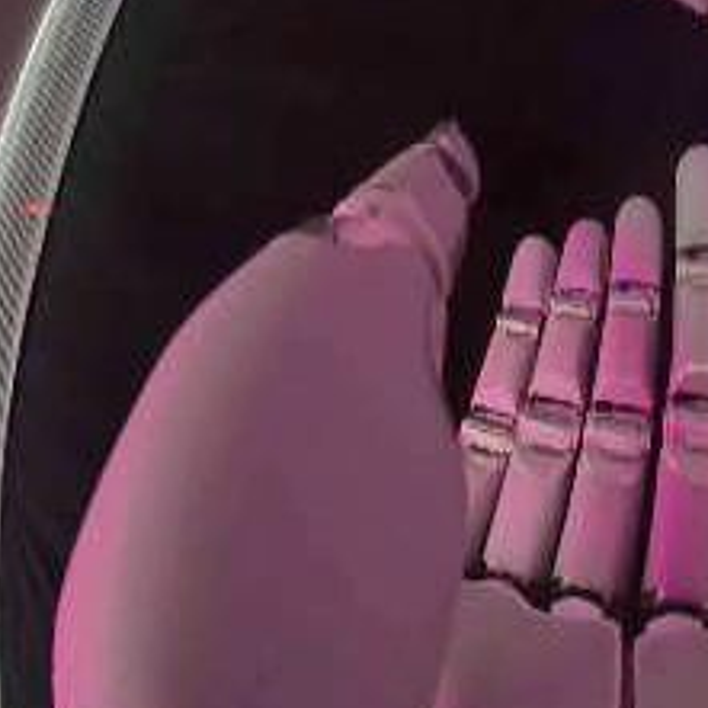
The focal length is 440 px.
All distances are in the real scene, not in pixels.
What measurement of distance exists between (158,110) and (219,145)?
272mm

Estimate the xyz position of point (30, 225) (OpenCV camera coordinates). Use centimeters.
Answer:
(-94.6, -28.1, 103.9)

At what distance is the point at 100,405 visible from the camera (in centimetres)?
83.6

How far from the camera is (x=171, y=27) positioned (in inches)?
38.35

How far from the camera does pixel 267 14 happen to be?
80.7 cm

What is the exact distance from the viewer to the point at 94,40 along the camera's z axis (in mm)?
1111

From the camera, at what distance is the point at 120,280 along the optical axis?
86.5 centimetres

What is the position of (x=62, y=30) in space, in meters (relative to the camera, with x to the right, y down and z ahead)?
(-0.925, -0.778, 1.021)

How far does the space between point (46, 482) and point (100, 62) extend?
101.2 centimetres

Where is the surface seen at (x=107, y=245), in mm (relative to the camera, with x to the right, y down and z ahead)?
(-579, -195, 909)

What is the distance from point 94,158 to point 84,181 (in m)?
0.06

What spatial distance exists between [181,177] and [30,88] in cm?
70.4

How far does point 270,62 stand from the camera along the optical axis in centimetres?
77.4

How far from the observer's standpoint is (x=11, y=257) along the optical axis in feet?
3.30

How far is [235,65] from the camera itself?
81.8cm

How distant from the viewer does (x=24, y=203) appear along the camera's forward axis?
3.336 feet
